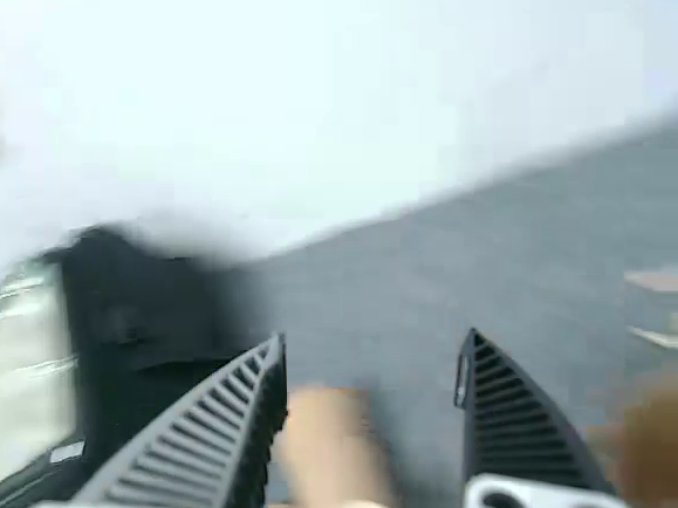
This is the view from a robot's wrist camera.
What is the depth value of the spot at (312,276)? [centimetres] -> 53.3 centimetres
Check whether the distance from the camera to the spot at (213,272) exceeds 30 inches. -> no
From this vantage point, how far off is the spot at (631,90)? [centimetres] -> 51.1 centimetres
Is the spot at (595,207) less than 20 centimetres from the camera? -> no
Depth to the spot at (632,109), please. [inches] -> 19.8 inches
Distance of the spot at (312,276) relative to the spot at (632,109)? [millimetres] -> 346 millimetres
